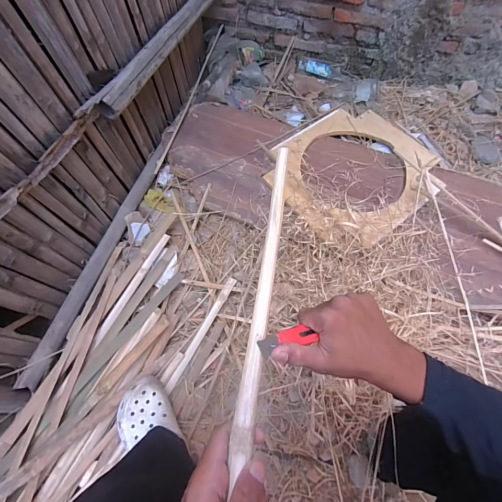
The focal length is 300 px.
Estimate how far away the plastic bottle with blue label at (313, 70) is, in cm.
125.9
